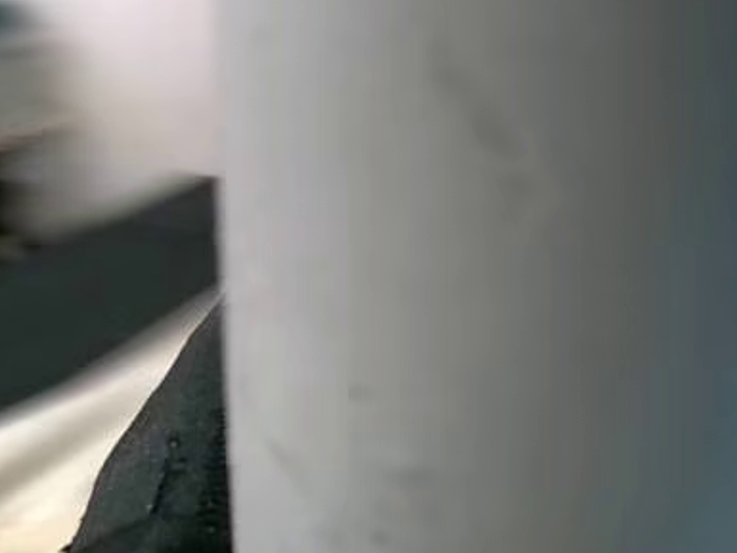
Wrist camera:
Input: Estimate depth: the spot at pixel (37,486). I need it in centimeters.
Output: Around 50.0 cm.
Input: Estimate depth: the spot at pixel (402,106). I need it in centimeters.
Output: Around 6.3 cm.
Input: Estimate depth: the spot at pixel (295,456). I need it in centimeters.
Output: Around 6.5 cm.
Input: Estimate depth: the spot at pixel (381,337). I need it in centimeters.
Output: Around 6.2 cm.
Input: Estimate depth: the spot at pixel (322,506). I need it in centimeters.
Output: Around 6.4 cm.
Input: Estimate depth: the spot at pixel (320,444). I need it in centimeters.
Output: Around 6.4 cm.
